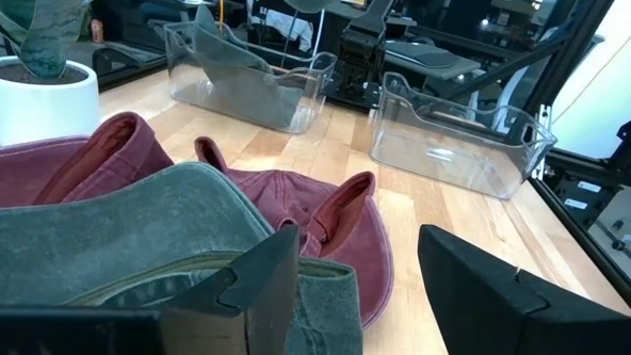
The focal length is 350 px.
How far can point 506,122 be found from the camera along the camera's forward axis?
1.877ft

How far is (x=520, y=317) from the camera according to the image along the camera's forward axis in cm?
5.7

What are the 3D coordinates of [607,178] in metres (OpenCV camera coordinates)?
(0.614, 0.002, 0.710)

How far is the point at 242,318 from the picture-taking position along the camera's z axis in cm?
5.8

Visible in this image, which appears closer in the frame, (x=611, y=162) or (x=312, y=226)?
(x=312, y=226)

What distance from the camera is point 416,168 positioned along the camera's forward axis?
51.5cm

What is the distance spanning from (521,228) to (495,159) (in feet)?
0.33

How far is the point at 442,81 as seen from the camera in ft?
3.25

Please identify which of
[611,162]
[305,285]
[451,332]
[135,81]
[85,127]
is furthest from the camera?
[611,162]

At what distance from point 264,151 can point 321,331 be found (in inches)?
13.22

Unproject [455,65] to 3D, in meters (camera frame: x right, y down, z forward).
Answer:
(0.463, -0.369, 1.134)

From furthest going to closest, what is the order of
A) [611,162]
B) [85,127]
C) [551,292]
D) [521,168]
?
[611,162], [521,168], [85,127], [551,292]

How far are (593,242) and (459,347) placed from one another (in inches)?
19.86

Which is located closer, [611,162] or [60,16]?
[60,16]

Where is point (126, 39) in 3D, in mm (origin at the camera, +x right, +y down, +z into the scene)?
(-1824, -1325, 3350)

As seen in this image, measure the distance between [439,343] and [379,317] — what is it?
49mm

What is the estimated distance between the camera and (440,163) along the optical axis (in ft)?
1.65

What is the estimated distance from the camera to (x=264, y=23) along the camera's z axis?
1040mm

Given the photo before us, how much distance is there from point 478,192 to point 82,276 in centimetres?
49.6

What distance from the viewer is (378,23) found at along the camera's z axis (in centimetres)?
66.2

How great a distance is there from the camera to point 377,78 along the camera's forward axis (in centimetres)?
73.1

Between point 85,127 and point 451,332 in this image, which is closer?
point 451,332

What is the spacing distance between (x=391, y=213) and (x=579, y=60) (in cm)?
52.3
